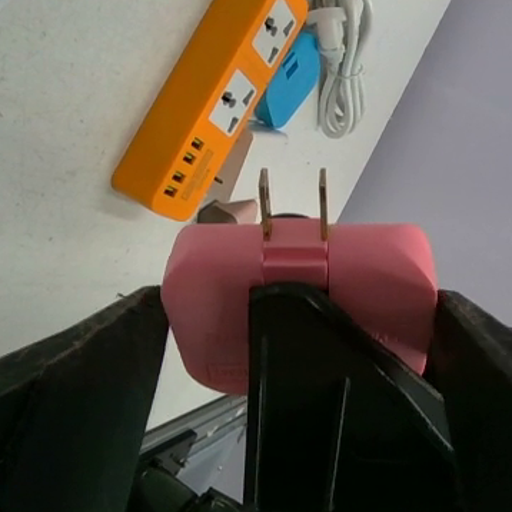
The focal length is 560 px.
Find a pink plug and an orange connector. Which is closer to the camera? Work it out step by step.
Pink plug: pixel (375, 268), depth ≈ 12.8 cm
Orange connector: pixel (172, 162), depth ≈ 31.2 cm
Depths: 12.8 < 31.2
Closer: pink plug
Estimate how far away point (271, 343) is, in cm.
13.0
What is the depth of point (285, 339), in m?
0.13
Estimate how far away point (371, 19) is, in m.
0.41
